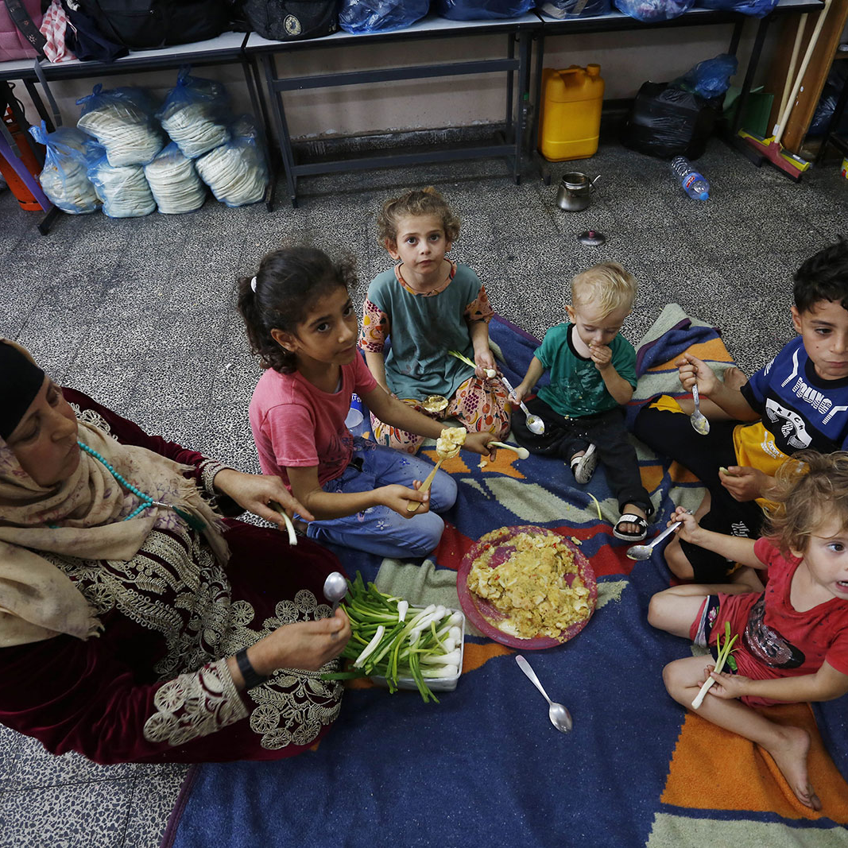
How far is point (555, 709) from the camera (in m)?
1.74
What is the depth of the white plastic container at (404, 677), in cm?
181.0
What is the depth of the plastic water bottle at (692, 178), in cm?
410.5
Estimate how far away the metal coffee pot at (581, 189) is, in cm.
403.1
